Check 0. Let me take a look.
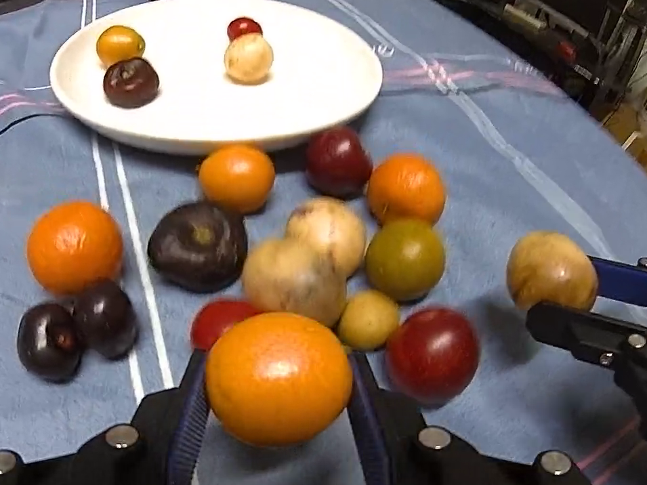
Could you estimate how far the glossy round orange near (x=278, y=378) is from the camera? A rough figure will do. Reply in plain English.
It's roughly 10 centimetres from the lens.

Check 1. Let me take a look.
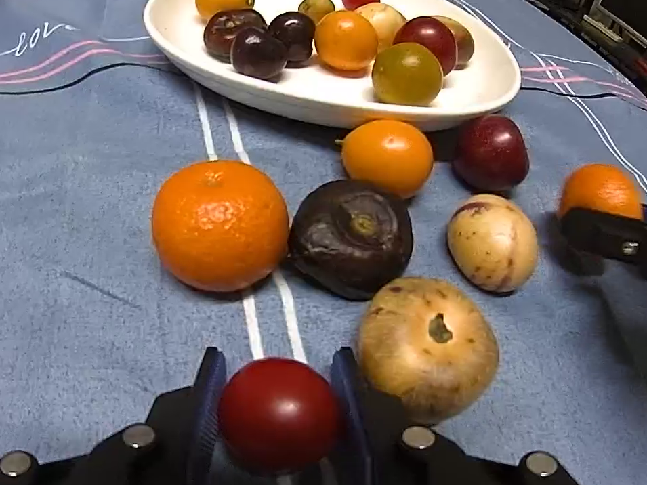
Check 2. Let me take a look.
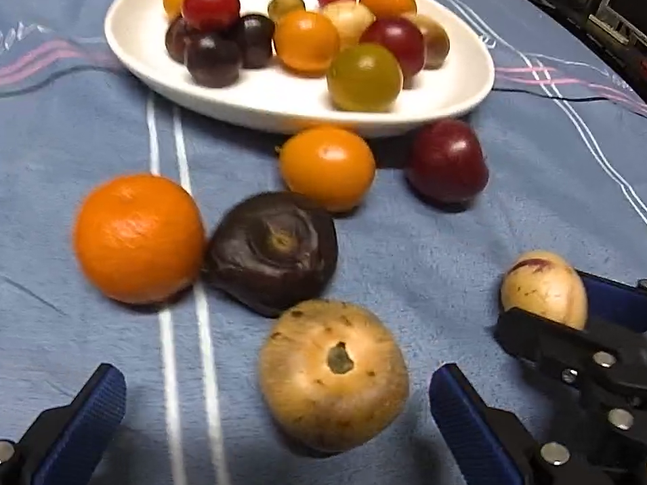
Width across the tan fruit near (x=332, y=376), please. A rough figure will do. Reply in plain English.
I'd put it at 4 centimetres.

